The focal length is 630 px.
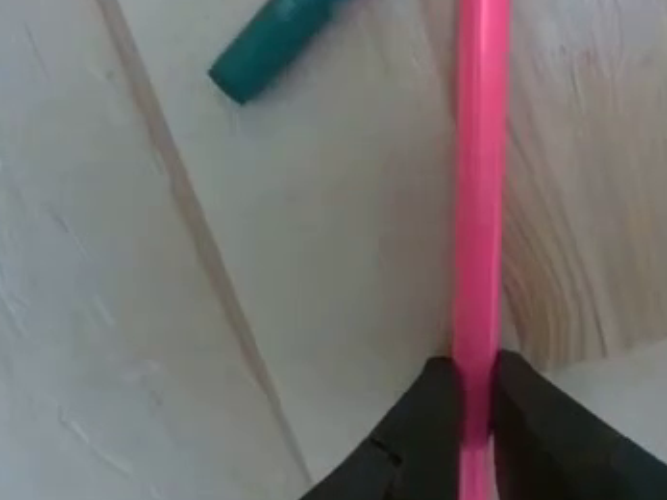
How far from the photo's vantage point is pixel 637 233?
0.089m

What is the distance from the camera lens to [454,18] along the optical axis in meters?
0.087

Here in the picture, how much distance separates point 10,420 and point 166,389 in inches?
1.10

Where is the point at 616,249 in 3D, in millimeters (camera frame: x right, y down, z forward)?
(43, 0, 90)

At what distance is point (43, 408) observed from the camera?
10.7cm

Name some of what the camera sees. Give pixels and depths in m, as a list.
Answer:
- green crayon [314, 10]: 0.086 m
- pink pen [481, 160]: 0.091 m

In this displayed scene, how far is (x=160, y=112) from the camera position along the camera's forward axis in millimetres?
94

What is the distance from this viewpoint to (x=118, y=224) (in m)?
0.098

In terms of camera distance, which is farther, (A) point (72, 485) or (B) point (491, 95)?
(A) point (72, 485)

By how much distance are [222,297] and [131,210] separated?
0.018 meters

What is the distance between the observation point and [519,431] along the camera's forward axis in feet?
0.257

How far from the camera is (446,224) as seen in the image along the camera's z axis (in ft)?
0.309

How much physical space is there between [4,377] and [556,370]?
90mm

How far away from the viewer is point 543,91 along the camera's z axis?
0.285ft

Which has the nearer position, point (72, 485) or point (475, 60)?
point (475, 60)

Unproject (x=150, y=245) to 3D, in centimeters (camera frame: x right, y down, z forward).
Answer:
(-2.7, -0.1, 9.9)
